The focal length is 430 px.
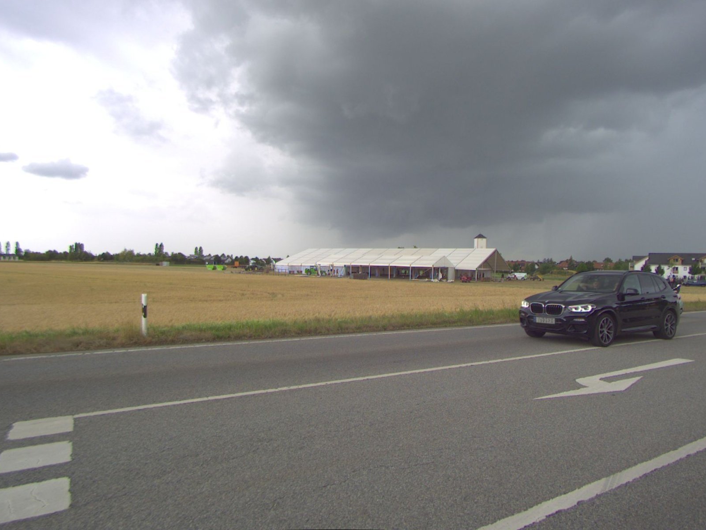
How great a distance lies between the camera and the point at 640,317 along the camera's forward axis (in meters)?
10.7

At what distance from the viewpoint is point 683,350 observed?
8.81 metres

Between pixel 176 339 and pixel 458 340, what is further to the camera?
pixel 458 340

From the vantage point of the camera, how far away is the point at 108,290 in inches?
1059

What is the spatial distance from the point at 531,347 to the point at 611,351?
1.45m

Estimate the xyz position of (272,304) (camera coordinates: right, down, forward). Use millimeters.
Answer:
(-3229, 1506, 17152)

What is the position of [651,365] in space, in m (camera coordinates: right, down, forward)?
(4.86, 1.58, 7.23)

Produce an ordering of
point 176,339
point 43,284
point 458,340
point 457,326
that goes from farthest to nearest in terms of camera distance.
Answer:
point 43,284
point 457,326
point 458,340
point 176,339

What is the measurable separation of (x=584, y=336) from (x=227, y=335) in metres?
8.37

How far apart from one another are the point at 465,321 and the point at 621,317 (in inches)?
168

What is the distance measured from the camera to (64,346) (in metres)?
7.78

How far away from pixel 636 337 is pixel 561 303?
182 centimetres

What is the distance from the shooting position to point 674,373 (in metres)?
6.78

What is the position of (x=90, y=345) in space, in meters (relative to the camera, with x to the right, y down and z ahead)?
(-4.93, 1.45, 7.96)

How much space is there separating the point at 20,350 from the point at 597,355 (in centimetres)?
1035

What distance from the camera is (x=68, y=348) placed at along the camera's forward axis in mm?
7743

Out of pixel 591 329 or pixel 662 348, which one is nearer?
pixel 662 348

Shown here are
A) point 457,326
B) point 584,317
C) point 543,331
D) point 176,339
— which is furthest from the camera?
point 457,326

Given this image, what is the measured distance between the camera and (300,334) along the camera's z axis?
32.9 feet

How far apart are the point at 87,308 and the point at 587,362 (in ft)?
49.8

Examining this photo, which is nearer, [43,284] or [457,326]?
[457,326]

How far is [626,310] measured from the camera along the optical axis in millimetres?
10277

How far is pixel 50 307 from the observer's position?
14.7 m
